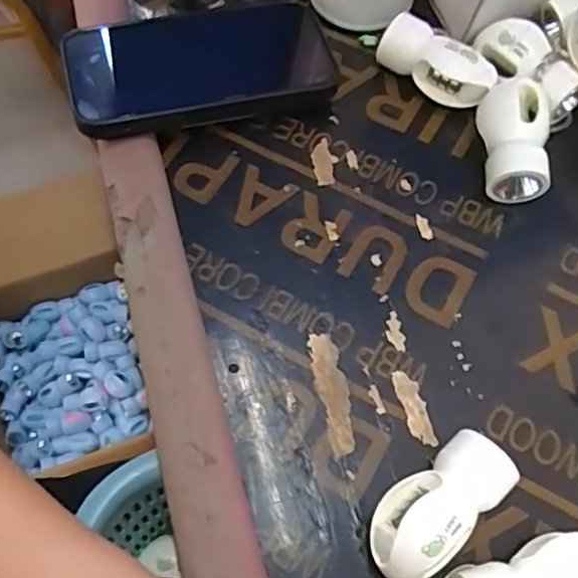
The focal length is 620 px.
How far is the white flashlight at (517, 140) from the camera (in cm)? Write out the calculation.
Edges: (513, 78), (512, 204)
Physical size across the view ≈ 6.7 cm
Apparent size = √((513 − 512)² + (204 − 78)²) = 126 px
Depth = focal length × physical size ÷ apparent size = 620 × 6.7 ÷ 126 = 33.0 cm
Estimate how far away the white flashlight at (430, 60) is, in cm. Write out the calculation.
Edges: (385, 29), (486, 96)
Physical size across the view ≈ 6.8 cm
Apparent size = √((486 − 385)² + (96 − 29)²) = 121 px
Depth = focal length × physical size ÷ apparent size = 620 × 6.8 ÷ 121 = 34.8 cm
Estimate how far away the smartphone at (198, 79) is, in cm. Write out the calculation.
Edges: (67, 88), (330, 51)
Physical size across the view ≈ 15.1 cm
Apparent size = √((330 − 67)² + (88 − 51)²) = 266 px
Depth = focal length × physical size ÷ apparent size = 620 × 15.1 ÷ 266 = 35.2 cm
